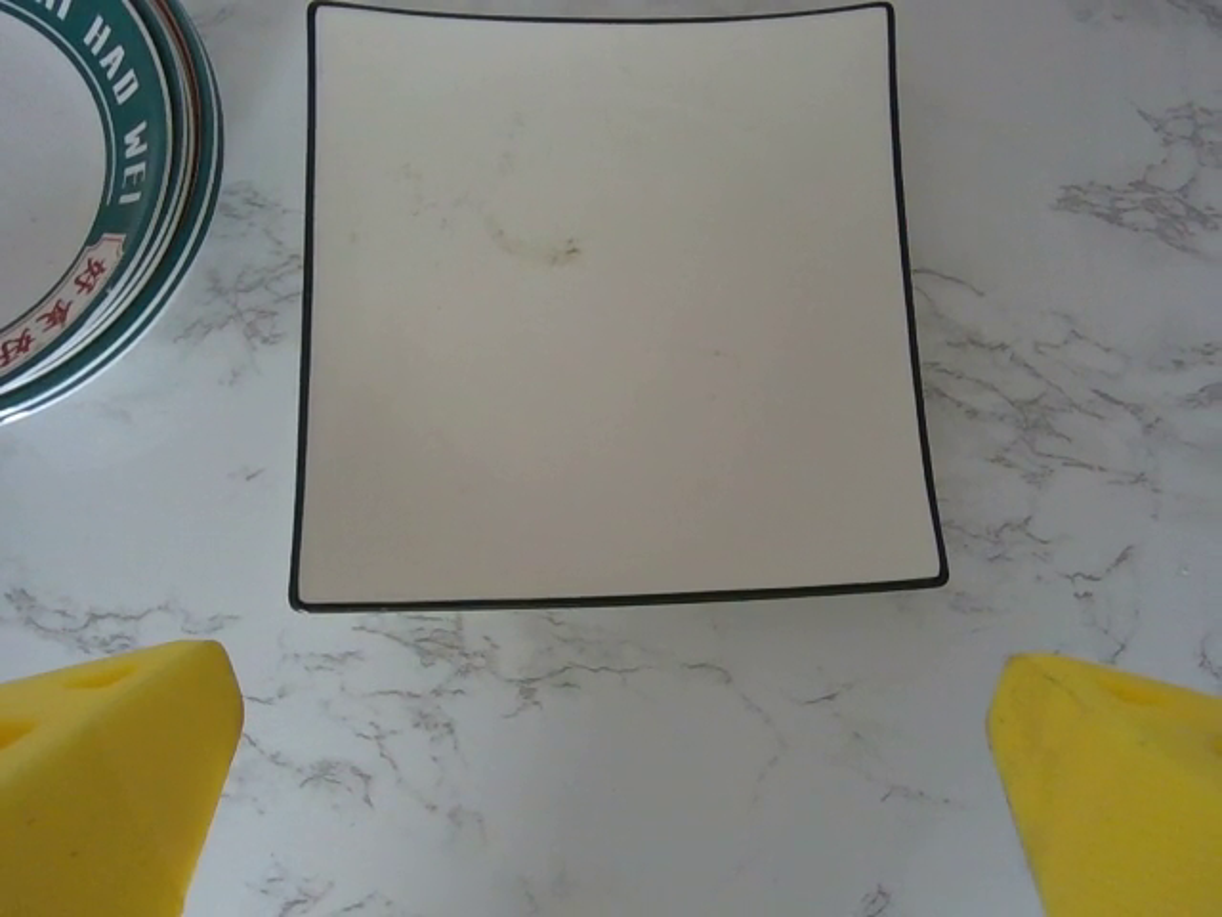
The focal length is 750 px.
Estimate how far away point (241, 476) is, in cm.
26.7
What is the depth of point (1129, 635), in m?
0.271
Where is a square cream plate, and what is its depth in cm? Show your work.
Position in the image: (608, 354)
Edge pixels: (306, 306), (911, 306)
Size in the image = 911 - 306 = 605 px
Real size ~ 21.7 cm
Depth = focal length * real size / size in the image = 750 * 21.7 / 605 = 26.9 cm
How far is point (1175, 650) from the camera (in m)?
0.271
